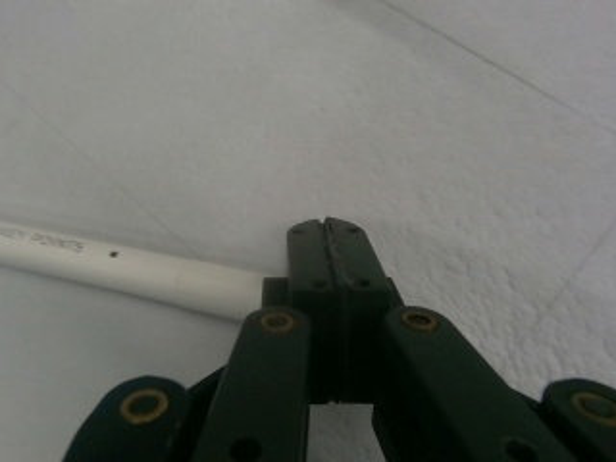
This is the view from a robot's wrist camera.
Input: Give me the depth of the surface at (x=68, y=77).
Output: Approx. 0.132 m
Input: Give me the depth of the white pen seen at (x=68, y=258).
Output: Approx. 0.121 m
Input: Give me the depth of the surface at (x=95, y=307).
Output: Approx. 0.119 m
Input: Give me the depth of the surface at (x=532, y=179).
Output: Approx. 0.111 m
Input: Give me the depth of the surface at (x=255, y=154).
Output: Approx. 0.121 m
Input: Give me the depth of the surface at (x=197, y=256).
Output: Approx. 0.118 m
